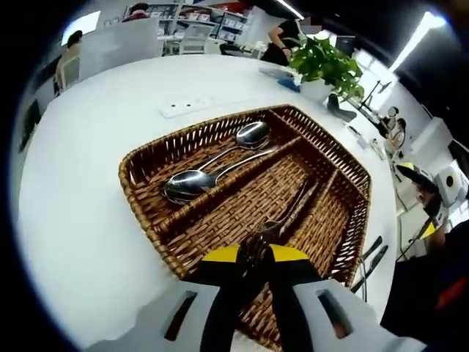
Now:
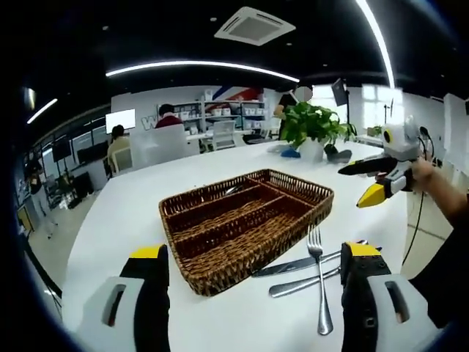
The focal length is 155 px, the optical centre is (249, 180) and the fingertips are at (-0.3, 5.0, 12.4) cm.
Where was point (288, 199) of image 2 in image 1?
[341, 177]
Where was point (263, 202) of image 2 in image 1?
[303, 168]
